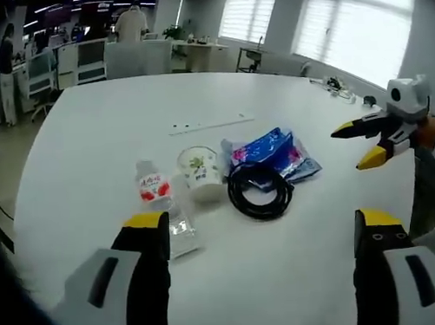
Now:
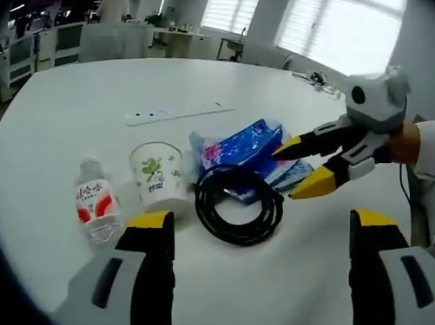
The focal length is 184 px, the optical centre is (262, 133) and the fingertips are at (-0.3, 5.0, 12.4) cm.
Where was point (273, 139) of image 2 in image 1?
[285, 143]
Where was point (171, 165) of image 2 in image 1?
[210, 162]
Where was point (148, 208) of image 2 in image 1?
[194, 192]
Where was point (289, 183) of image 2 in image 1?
[300, 176]
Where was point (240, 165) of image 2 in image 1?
[260, 162]
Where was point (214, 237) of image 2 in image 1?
[243, 214]
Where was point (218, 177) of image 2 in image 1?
[244, 171]
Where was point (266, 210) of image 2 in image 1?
[279, 195]
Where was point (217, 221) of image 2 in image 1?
[244, 203]
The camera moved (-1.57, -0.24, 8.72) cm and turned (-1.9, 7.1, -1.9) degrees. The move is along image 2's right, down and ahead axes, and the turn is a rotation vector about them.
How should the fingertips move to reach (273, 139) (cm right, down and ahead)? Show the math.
Same point in image 1: (285, 143)
Lens distortion: too large to triangulate
Estimated depth ≈ 28.9 cm
Right of the camera = (x − centre x) × depth ÷ focal length = (273 − 262) × 28.9 ÷ 184 = 1.7 cm
Down from the camera = (y − centre y) × depth ÷ focal length = (139 − 133) × 28.9 ÷ 184 = 0.9 cm
From the fingertips = (right, down, depth) − fingertips = (1.7, 0.9, 28.9) − (-0.3, 5.0, 12.4) = (2.0, -4.1, 16.5) cm
Between the fingers? no
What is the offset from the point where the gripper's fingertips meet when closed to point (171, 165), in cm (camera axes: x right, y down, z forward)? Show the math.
Same point in image 1: (210, 162)
Lens distortion: too large to triangulate
Estimated depth ≈ 19.0 cm
Right of the camera ≈ -10.4 cm
Down from the camera ≈ 3.7 cm
From the fingertips = (right, down, depth) − fingertips = (-10.4, 3.7, 19.0) − (-0.3, 5.0, 12.4) = (-10.1, -1.3, 6.6) cm
Between the fingers? no
